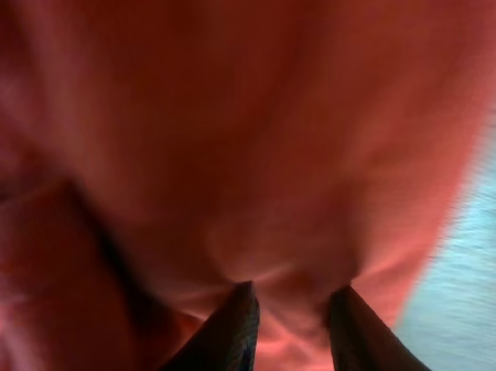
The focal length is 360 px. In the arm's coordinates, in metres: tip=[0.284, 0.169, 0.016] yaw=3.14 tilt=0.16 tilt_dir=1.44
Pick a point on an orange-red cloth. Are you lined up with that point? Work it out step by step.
Orange-red cloth: at (252, 108)
Where the gripper would land: (292, 267)
Gap right in the image ≈ -0.009 m
Gap up in the image ≈ 0.047 m
Image right, in the arm's axes = (cos(yaw), sin(yaw)) = (cos(3.14), sin(3.14)) = (-1.000, 0.002)
Image up, in the arm's axes = (-sin(yaw), cos(yaw)) = (-0.002, -1.000)
Move = gap right × image right + gap up × image up = -0.009 × (-1.000, 0.002) + 0.047 × (-0.002, -1.000) = (0.009, -0.047) m
Goal = tip + move = (0.284, 0.169) + (0.009, -0.047) = (0.293, 0.122) m
Length of the move = √(0.009² + (-0.047)²) = 0.048 m
Lined up (within 0.02 m)? 0.048 ≥ 0.02, so no
